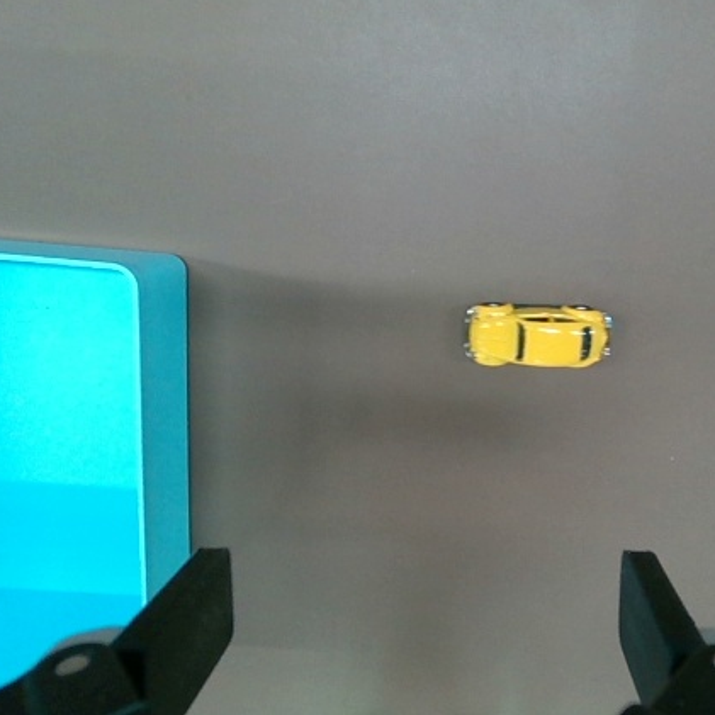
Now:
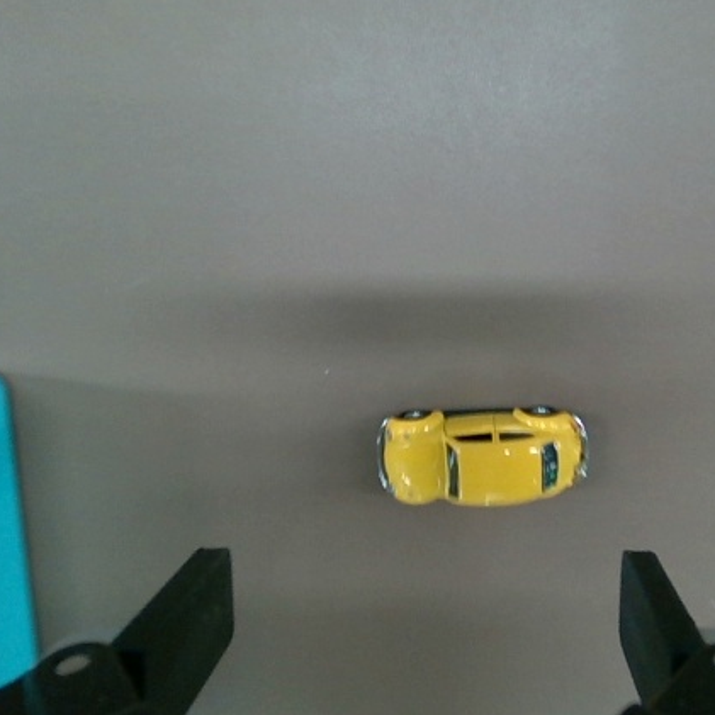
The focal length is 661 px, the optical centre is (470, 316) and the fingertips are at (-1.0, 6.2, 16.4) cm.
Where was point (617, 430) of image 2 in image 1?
[633, 326]
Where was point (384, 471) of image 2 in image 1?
[469, 342]
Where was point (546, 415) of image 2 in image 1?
[584, 310]
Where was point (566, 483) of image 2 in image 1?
[596, 358]
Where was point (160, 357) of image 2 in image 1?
[303, 254]
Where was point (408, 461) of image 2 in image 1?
[487, 334]
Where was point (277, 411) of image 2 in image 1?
[392, 297]
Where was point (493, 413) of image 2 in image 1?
[548, 307]
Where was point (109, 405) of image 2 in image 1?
[261, 286]
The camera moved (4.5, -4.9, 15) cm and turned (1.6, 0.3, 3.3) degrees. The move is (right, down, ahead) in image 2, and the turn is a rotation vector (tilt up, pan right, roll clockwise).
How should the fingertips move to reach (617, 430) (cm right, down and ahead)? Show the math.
Match in image 1: (633, 326)
Lens distortion: small
Corrected for the turn = (633, 326) rotated by (-1.6, -0.3, -3.3) degrees = (630, 335)
Disparity in y = 335 − 430 = -95 px
Pixels from centre = 335 − 316 = 19 px
Depth = (focal length × move down − pixels from centre × move ahead) / disparity = (661 × (-4.9) − 19 × 15) / (-95) = (-3238.9 − 285) / (-95) = -3523.9 / (-95) = 37.1 cm
Right of the camera = (x − centre x) × depth / focal length = (617 − 470) × 37.1 / 661 = 8.3 cm
Down from the camera = (y − centre y) × depth / focal length = (430 − 316) × 37.1 / 661 = 6.4 cm
Offset = (right, down, depth) − fingertips = (8.3, 6.4, 37.1) − (-1.0, 6.2, 16.4) = (9.3, 0.2, 20.7) cm
Would the fingertips close on that exact spot? no
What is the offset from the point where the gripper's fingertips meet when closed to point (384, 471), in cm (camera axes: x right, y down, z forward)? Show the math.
Match in image 1: (469, 342)
Lens distortion: small
Corrected for the turn = (469, 342) rotated by (-1.6, -0.3, -3.3) degrees = (468, 361)
Disparity in y = 361 − 471 = -110 px
Pixels from centre = 361 − 316 = 45 px
Depth = (focal length × move down − pixels from centre × move ahead) / disparity = (661 × (-4.9) − 45 × 15) / (-110) = (-3238.9 − 675) / (-110) = -3913.9 / (-110) = 35.6 cm
Right of the camera = (x − centre x) × depth / focal length = (384 − 470) × 35.6 / 661 = -4.6 cm
Down from the camera = (y − centre y) × depth / focal length = (471 − 316) × 35.6 / 661 = 8.3 cm
Offset = (right, down, depth) − fingertips = (-4.6, 8.3, 35.6) − (-1.0, 6.2, 16.4) = (-3.6, 2.1, 19.2) cm
Would the fingertips close on that exact spot? no
